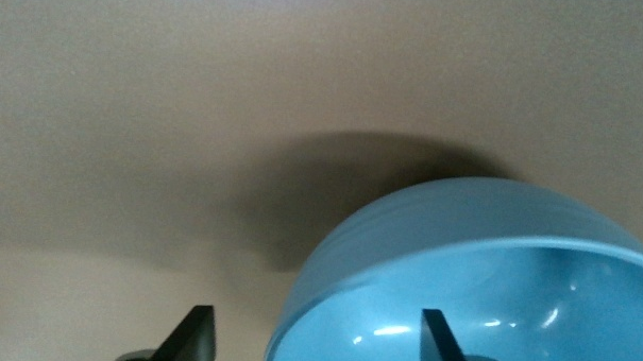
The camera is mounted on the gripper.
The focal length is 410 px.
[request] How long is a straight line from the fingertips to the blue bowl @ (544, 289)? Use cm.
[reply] 9 cm
